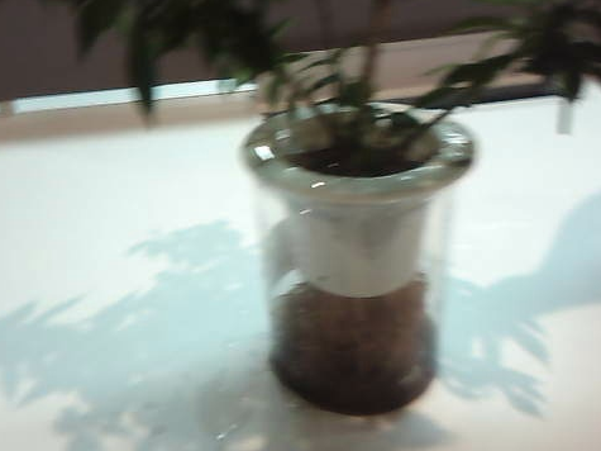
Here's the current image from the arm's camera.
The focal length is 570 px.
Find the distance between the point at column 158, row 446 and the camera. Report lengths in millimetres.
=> 294 millimetres
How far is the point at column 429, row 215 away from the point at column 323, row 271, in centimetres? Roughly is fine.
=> 5 centimetres
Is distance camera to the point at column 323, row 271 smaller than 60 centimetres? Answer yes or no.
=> Yes
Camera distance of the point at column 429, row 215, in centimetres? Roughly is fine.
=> 25 centimetres
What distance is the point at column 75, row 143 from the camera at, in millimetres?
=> 652 millimetres
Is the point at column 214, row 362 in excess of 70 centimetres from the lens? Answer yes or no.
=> No
